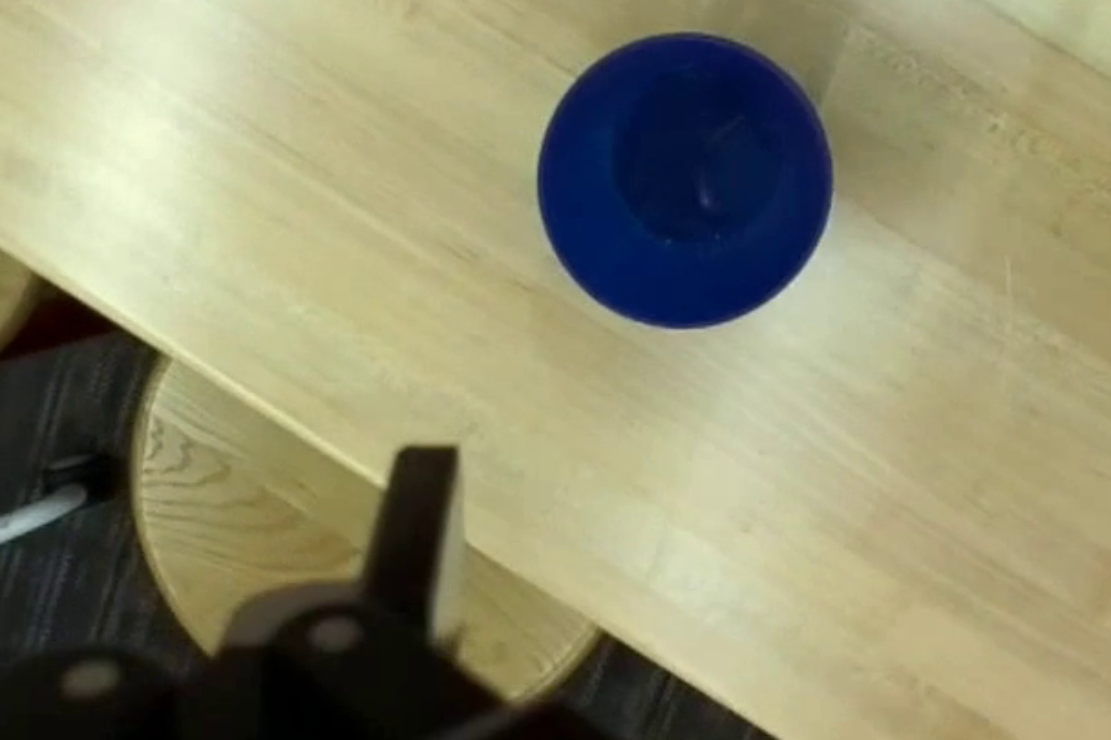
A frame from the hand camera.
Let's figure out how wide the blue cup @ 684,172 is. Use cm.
8.1 cm
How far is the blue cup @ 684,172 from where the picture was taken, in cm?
39.4 cm
